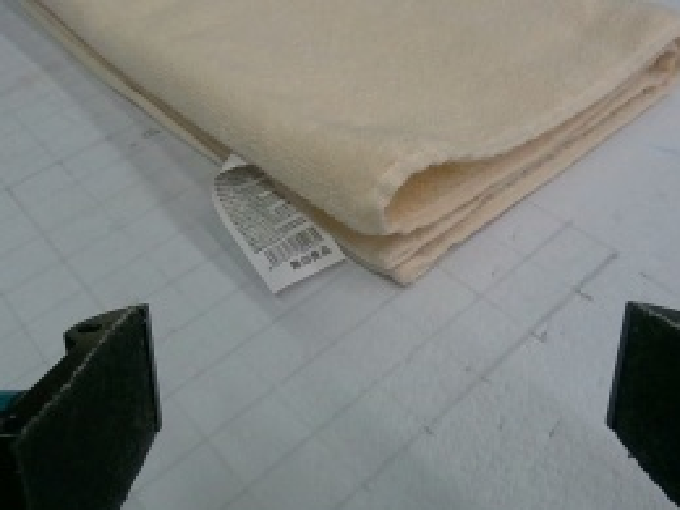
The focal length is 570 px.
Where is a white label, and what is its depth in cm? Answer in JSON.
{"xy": [278, 236], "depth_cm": 19.8}
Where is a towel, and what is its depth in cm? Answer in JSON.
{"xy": [385, 90], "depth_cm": 21.7}
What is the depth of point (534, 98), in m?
0.207
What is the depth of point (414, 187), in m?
0.176
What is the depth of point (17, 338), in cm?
18.8
